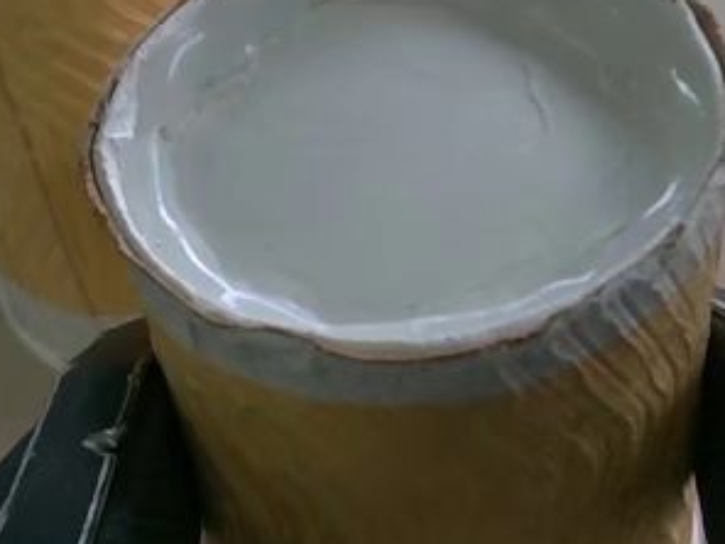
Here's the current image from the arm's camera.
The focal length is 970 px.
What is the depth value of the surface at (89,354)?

89mm

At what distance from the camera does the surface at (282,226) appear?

79mm

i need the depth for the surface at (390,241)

76mm

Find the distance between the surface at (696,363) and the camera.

82mm

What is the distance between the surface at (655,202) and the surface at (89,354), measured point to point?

52mm

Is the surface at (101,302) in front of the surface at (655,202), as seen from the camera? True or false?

false

